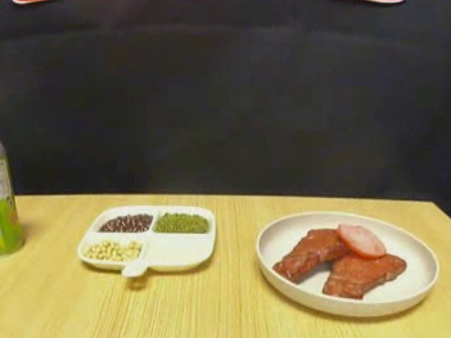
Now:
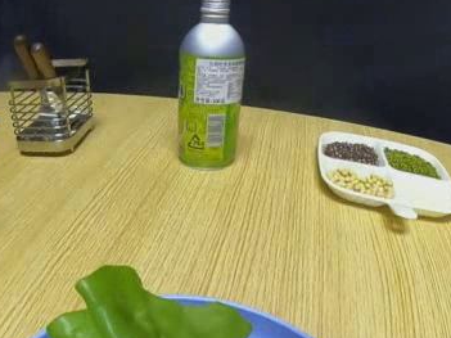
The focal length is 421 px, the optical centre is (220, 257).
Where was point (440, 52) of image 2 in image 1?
[231, 107]
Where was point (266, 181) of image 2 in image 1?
[38, 261]
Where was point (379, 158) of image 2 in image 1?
[151, 225]
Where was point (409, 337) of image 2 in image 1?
out of view
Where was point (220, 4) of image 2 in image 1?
out of view
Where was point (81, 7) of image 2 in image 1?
out of view
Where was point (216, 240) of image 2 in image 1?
out of view
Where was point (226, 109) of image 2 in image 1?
out of view
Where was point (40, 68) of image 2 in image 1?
out of view
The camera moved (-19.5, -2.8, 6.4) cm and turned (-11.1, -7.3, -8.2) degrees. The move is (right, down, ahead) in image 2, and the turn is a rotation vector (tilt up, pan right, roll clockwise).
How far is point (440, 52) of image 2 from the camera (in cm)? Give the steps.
In image 1: (231, 107)
Lens distortion: too large to triangulate
Estimated depth: about 51.3 cm
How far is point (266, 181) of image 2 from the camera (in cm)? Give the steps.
In image 1: (38, 261)
Lens distortion: too large to triangulate
Estimated depth: about 41.9 cm
